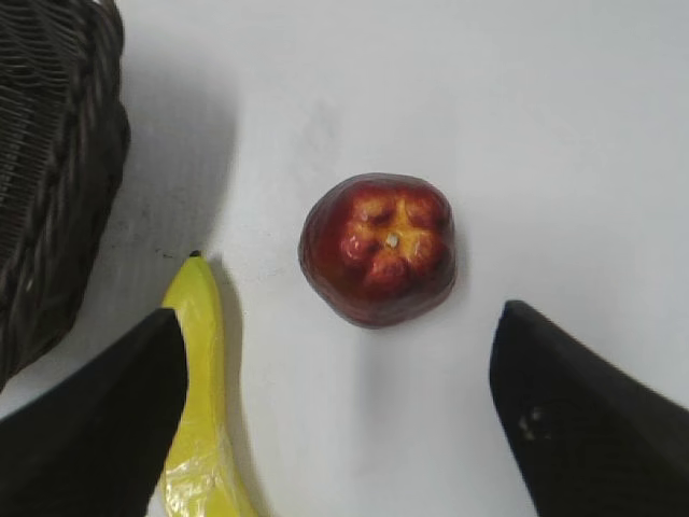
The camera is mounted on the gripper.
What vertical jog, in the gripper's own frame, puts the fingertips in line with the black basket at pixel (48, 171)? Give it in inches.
Up by 0.9 inches.
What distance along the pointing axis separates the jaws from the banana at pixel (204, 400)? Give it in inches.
3.3 inches.
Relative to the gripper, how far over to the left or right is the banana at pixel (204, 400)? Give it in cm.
Left by 5.9 centimetres.
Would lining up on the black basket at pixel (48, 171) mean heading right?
No.
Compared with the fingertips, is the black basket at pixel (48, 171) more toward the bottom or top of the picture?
Top.
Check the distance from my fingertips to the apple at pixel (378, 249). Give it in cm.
7.4 centimetres.
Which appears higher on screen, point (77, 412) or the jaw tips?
The jaw tips.
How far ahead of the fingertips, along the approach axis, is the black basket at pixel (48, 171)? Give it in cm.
6.4 centimetres.
